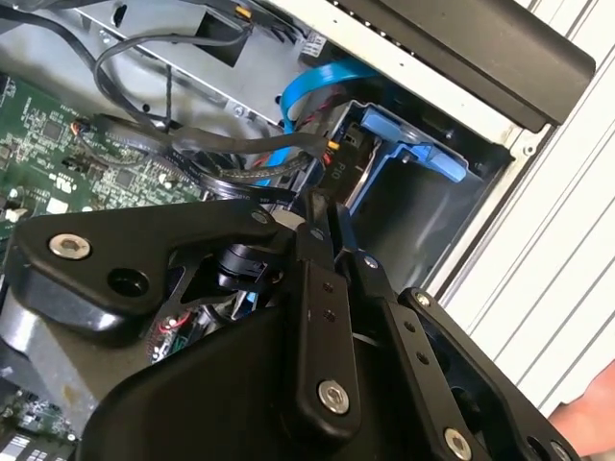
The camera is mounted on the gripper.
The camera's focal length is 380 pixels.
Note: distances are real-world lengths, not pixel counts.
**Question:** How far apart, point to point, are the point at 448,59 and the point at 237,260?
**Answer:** 107 millimeters

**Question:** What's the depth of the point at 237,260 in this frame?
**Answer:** 107 millimeters

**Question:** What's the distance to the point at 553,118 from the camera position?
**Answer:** 145 millimeters

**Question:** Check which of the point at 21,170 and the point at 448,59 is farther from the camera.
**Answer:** the point at 21,170

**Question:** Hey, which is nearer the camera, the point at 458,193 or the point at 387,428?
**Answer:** the point at 387,428

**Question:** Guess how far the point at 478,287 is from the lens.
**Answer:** 346 millimeters

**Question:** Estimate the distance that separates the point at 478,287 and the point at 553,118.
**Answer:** 232 millimeters

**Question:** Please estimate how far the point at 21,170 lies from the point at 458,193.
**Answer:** 313 millimeters

